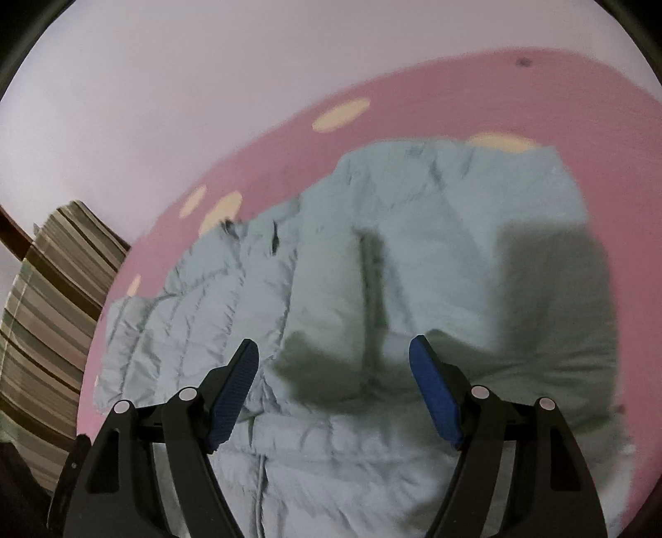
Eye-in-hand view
estimated depth of point <420, 324>: 14.1 cm
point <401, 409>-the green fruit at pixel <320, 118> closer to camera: Not in the image
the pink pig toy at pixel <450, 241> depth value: Not in view
point <380, 434> z distance from camera: 11.6 cm
camera range to the jacket at pixel <413, 227>: 17.9 cm
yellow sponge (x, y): No yellow sponge in this image
